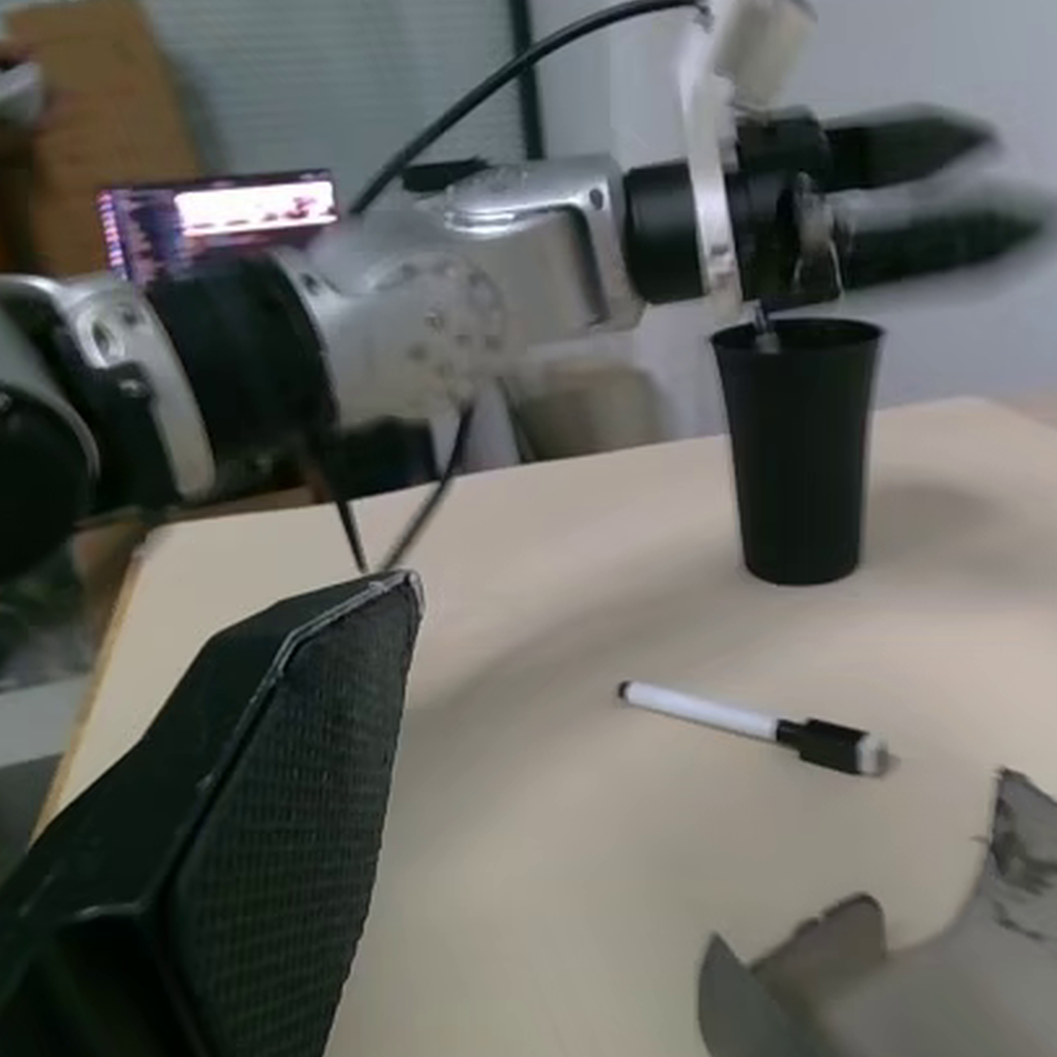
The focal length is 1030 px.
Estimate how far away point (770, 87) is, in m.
0.337
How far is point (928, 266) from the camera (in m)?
0.345
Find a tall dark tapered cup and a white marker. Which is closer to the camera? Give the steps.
Tall dark tapered cup: pixel (793, 518), depth ≈ 48.6 cm
White marker: pixel (840, 749), depth ≈ 35.3 cm
Comparison: 35.3 < 48.6
Answer: white marker
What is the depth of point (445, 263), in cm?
32.4
